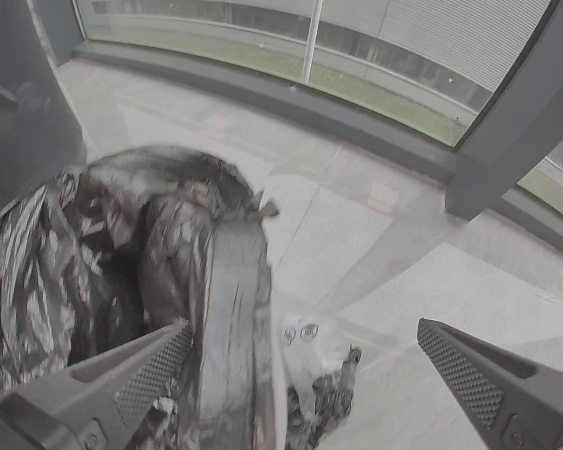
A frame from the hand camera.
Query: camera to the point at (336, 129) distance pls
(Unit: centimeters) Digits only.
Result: 49.9
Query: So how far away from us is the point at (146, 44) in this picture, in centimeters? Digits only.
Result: 62.0
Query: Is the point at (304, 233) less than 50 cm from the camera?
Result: Yes.
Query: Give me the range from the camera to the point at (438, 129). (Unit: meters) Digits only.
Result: 0.443
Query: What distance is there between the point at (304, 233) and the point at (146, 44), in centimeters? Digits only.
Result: 82.0
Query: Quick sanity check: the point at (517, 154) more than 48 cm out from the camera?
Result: No.
